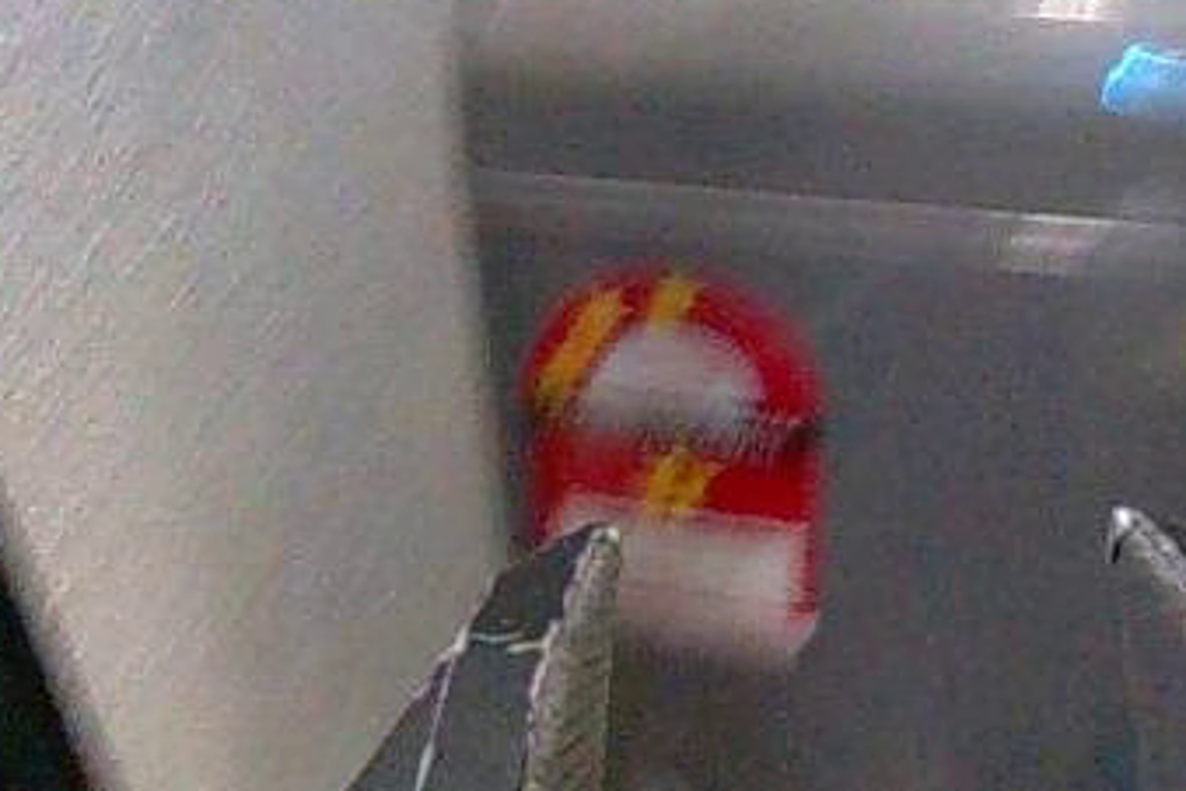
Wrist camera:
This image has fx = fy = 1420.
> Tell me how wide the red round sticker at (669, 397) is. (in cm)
Roughly 7.9 centimetres.
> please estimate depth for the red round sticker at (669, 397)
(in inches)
That's 14.3 inches.
